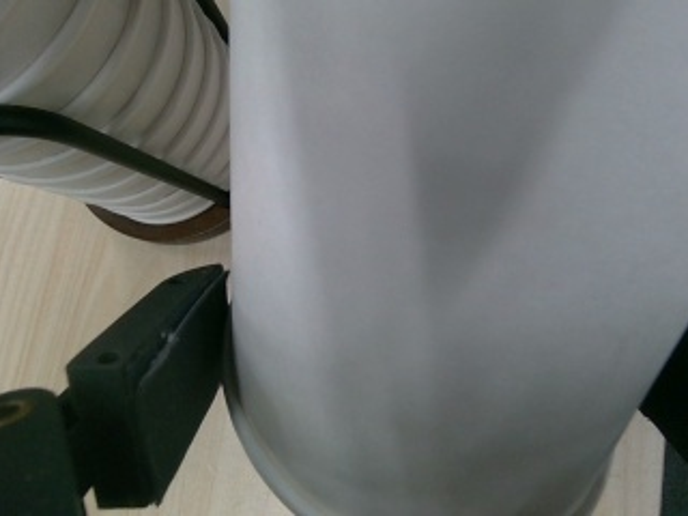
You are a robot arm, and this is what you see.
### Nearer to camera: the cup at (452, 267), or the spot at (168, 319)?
the cup at (452, 267)

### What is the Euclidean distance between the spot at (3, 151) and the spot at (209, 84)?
~6.6 cm

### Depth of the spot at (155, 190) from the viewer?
~17.8 cm

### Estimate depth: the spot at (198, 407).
~7.8 cm

